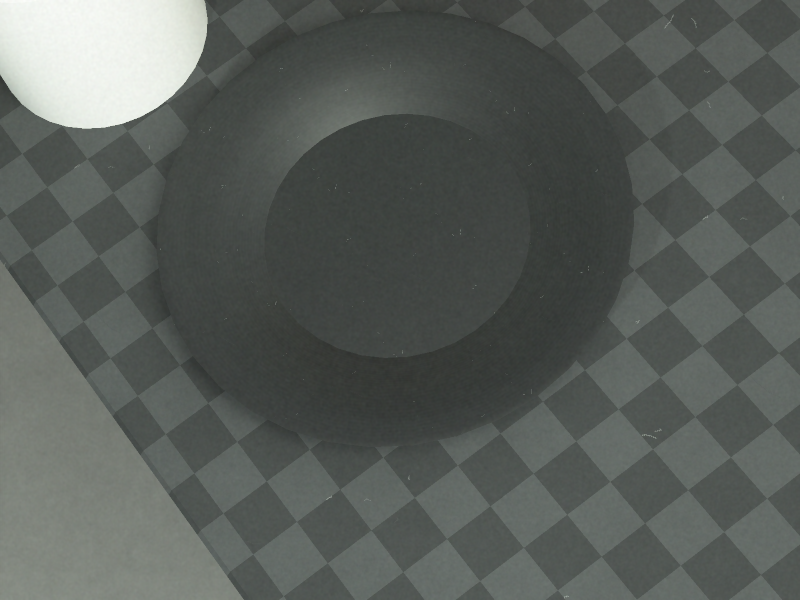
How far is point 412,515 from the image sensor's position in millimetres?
687

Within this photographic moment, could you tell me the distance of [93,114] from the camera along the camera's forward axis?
0.758 metres

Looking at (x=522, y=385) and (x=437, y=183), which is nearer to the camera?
(x=522, y=385)

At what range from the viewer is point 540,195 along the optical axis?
28.49 inches

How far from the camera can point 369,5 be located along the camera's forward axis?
775 mm

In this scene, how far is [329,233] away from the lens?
732 millimetres

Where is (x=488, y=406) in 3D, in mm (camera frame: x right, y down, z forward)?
(32, 39, 683)

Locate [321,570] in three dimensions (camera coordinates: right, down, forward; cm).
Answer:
(-2.9, 9.8, 68.4)

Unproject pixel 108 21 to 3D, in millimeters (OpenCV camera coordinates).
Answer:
(-110, -105, 706)

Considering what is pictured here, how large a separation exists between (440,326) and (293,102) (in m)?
0.113

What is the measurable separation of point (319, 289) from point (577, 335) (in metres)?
0.103

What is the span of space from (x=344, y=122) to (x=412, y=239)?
0.059 meters

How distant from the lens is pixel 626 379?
69.7cm

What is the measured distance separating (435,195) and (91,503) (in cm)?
89.5

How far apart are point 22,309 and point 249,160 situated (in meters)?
0.937

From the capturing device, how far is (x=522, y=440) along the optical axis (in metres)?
0.693

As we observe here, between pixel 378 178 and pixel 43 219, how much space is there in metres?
0.137

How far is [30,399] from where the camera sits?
160.3 centimetres

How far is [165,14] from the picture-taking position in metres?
0.732
